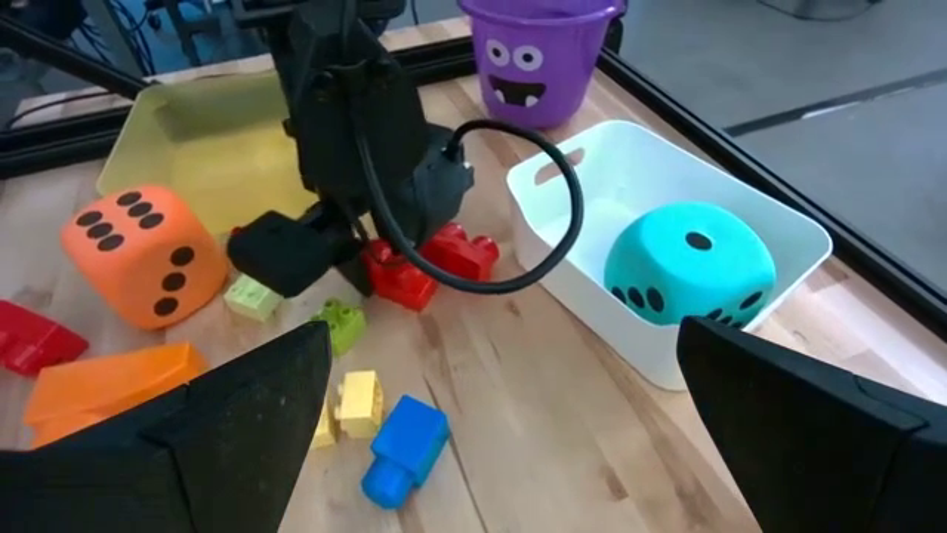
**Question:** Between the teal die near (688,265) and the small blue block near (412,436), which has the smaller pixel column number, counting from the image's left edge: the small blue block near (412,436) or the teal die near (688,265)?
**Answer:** the small blue block

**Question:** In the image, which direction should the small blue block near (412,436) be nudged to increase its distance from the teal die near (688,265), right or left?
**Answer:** left

